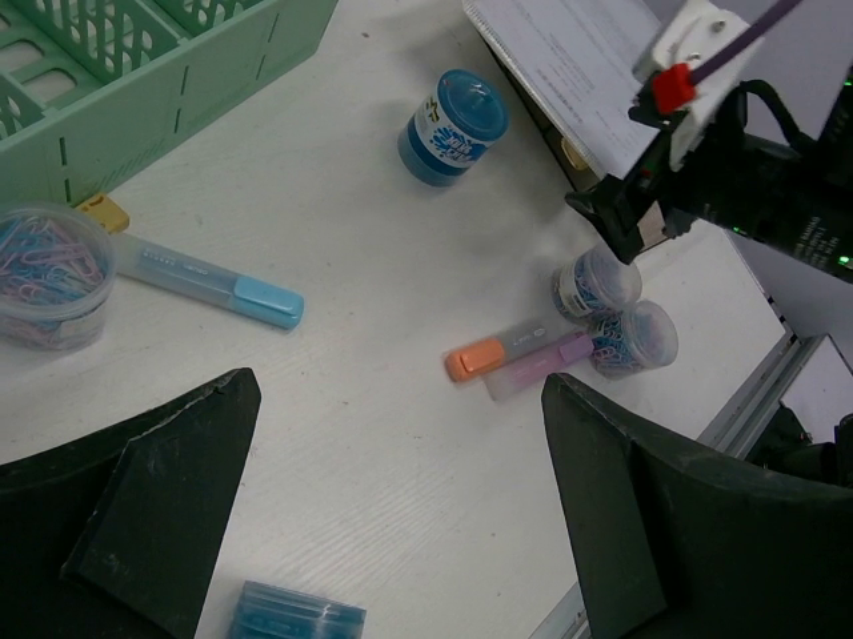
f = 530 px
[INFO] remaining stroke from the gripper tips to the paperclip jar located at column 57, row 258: 10.1 centimetres
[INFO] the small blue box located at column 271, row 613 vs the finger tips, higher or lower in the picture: lower
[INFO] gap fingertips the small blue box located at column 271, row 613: 15.6 centimetres
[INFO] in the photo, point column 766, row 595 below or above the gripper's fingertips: below
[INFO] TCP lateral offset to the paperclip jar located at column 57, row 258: 17.0 centimetres left
